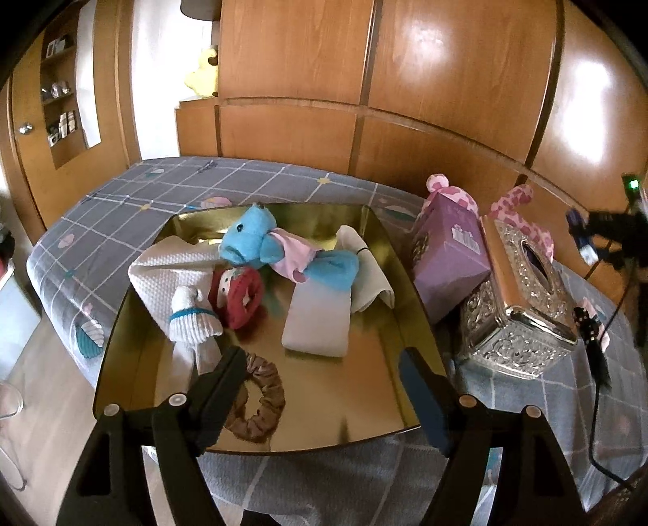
[request] Estimate the distance that separates the white towel at pixel [170, 271] and the folded white cloth at pixel [318, 324]. (in inches)
[reply] Approximately 6.4 in
[request] Estimate the distance that separates the purple box at pixel [446, 251] and the pink spotted plush at pixel [509, 208]. (in inches)
[reply] Approximately 8.3 in
[request] Estimate the distance that separates the white sock at pixel [192, 320] and the red plush at pixel [239, 291]. (in inches)
[reply] Approximately 1.9 in
[request] Estimate the distance that separates the gold tray at pixel [324, 401] and the blue plush at pixel [251, 243]. (in inches)
[reply] Approximately 6.5 in
[request] Estimate the distance that separates point [492, 246] and point [395, 321]. (in inches)
[reply] Approximately 5.3 in
[request] Estimate the distance that separates the brown scrunchie at pixel [265, 401] and the silver tissue box at pixel [523, 300]. (in inches)
[reply] Approximately 9.0 in
[request] Kindly provide the distance between point [489, 138] and point [283, 411]. (in inches)
[reply] Approximately 23.0 in
